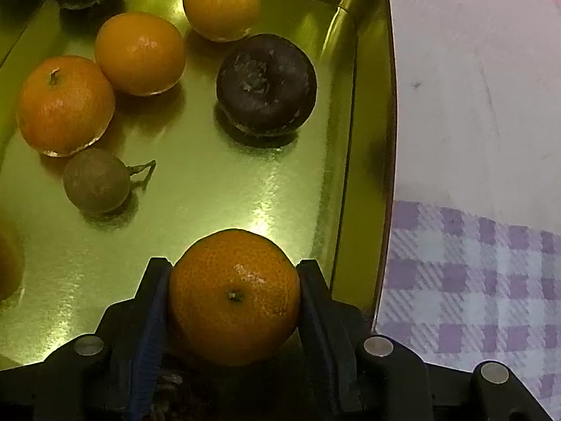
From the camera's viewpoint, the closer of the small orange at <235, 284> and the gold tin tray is the small orange.
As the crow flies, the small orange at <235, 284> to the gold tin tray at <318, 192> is 8 cm.
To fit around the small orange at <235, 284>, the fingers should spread 3 cm.
